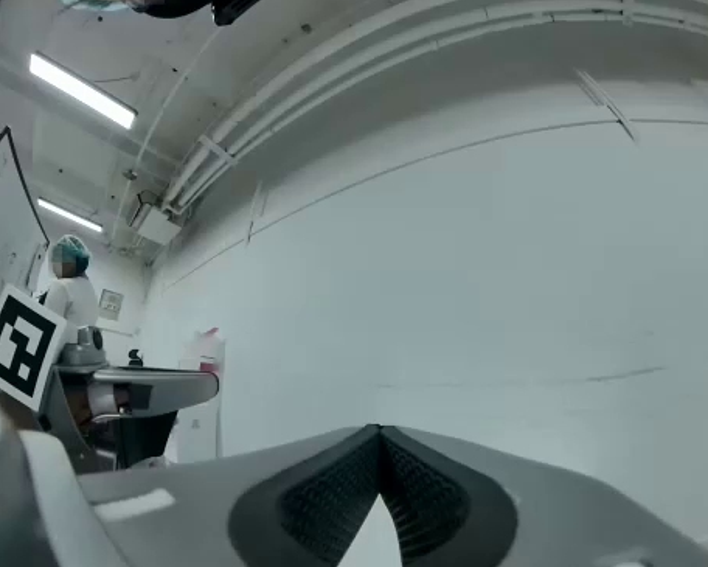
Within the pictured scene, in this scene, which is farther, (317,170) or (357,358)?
(317,170)

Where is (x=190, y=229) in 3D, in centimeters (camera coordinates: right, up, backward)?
(-227.6, 79.8, -299.0)

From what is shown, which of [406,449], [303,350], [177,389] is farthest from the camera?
[303,350]

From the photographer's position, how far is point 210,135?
5.329 feet

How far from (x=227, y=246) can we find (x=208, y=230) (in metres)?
0.749

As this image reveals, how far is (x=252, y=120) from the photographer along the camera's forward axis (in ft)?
5.142

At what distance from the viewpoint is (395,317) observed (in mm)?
877

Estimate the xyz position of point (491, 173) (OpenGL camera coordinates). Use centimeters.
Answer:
(56.6, 48.6, -86.8)

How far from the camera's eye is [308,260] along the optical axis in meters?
1.283

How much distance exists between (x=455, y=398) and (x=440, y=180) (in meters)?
0.910

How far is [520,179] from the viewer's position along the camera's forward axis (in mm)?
786

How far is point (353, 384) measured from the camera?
872mm

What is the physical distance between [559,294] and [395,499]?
807mm

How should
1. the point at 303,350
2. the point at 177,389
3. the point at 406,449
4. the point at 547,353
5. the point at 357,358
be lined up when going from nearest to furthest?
the point at 406,449 < the point at 177,389 < the point at 547,353 < the point at 357,358 < the point at 303,350

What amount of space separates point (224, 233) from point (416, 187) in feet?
6.137

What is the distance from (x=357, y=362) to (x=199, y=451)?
123.6 centimetres

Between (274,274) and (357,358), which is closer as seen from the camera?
(357,358)

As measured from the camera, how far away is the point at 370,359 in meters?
0.872

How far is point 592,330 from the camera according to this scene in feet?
1.596

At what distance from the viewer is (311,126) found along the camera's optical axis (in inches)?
77.99

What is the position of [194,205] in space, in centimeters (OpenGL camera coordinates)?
(-219.2, 110.7, -295.2)

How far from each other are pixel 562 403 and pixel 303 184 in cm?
185.2

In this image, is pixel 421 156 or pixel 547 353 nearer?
pixel 547 353
